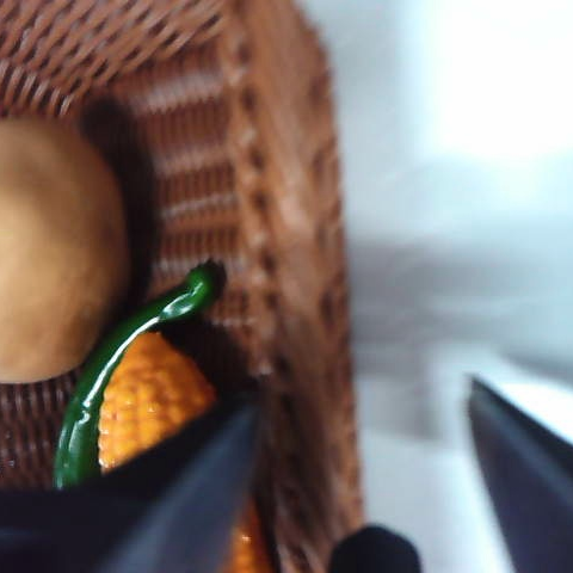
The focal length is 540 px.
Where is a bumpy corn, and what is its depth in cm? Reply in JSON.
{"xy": [155, 407], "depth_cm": 15.9}
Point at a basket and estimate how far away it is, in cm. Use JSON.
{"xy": [279, 179], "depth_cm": 10.8}
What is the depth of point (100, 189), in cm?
17.6
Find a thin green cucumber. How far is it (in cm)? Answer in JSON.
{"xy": [128, 337], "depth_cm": 18.1}
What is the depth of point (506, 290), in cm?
15.3
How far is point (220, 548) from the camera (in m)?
0.098
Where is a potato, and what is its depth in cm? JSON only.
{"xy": [41, 251], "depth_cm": 16.1}
